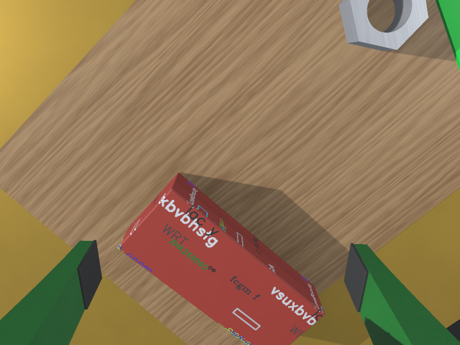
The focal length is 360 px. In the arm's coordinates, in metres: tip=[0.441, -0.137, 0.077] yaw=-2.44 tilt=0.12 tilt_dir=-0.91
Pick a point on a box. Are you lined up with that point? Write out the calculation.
Box: at (221, 267)
Where the gripper would land: (224, 165)
Error right in the picture ≈ -0.001 m
Error up in the picture ≈ -0.055 m
Picture right, in the arm's axes = (cos(yaw), sin(yaw)) = (cos(-2.44), sin(-2.44)) = (-0.764, -0.645)
Picture up, in the arm's axes = (-sin(yaw), cos(yaw)) = (0.645, -0.764)
Move = error right × picture right + error up × picture up = -0.001 × (-0.764, -0.645) + (-0.055) × (0.645, -0.764) = (-0.035, 0.043) m
Target = tip + move = (0.441, -0.137) + (-0.035, 0.043) = (0.406, -0.094) m
Length of the move = √((-0.035)² + 0.043²) = 0.055 m
Lined up (within 0.02 m)? 0.055 ≥ 0.02, so no
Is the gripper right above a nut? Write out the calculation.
Nut: at (397, 30)
Where the gripper would land: (224, 165)
Error right in the picture ≈ 0.094 m
Error up in the picture ≈ 0.085 m
Picture right, in the arm's axes = (cos(yaw), sin(yaw)) = (cos(-2.44), sin(-2.44)) = (-0.764, -0.645)
Picture up, in the arm's axes = (-sin(yaw), cos(yaw)) = (0.645, -0.764)
Move = error right × picture right + error up × picture up = 0.094 × (-0.764, -0.645) + 0.085 × (0.645, -0.764) = (-0.017, -0.126) m
Target = tip + move = (0.441, -0.137) + (-0.017, -0.126) = (0.424, -0.263) m
Length of the move = √((-0.017)² + (-0.126)²) = 0.127 m
Lined up (within 0.02 m)? 0.127 ≥ 0.02, so no
